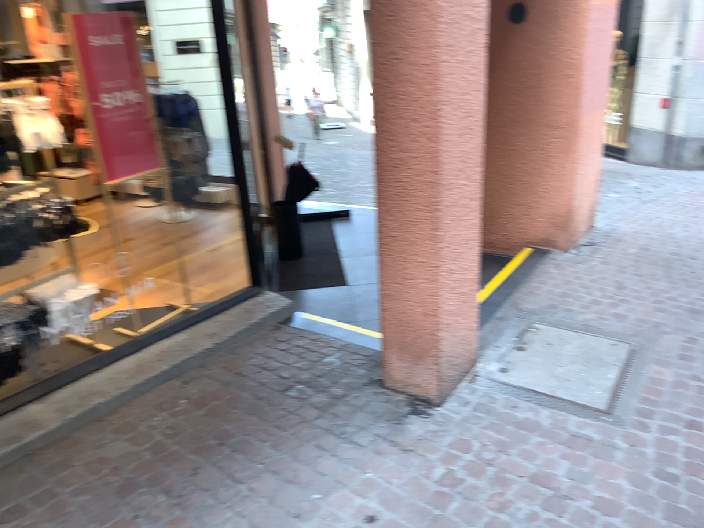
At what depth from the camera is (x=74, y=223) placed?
9.21ft

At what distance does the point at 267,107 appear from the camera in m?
3.34

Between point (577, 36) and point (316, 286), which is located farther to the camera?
point (316, 286)

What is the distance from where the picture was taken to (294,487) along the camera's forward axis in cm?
213

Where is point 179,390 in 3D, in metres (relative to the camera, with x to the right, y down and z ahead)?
(-0.79, 0.60, 2.77)

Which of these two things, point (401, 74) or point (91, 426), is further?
point (91, 426)

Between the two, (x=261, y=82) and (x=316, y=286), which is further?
(x=316, y=286)

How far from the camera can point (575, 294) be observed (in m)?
3.89

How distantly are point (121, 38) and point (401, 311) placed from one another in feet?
6.25

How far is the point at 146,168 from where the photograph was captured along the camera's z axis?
3.11 meters

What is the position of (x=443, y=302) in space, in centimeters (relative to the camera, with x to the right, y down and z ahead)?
(41, 16, 245)

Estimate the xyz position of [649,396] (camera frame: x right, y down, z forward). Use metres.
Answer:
(1.41, 0.61, 2.71)

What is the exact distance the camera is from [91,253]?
13.6 feet

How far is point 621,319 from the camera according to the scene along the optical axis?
3514 mm

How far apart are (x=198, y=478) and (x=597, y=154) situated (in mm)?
3847

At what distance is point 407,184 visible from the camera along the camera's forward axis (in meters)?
2.40

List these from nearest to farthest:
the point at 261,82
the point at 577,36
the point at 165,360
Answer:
1. the point at 165,360
2. the point at 261,82
3. the point at 577,36

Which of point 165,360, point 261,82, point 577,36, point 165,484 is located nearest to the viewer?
point 165,484

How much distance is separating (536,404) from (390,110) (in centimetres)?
148

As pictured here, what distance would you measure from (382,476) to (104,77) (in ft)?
7.40

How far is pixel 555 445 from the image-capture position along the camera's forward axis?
2.38m

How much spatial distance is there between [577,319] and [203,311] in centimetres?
225

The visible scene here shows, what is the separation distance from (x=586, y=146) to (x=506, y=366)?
224 cm
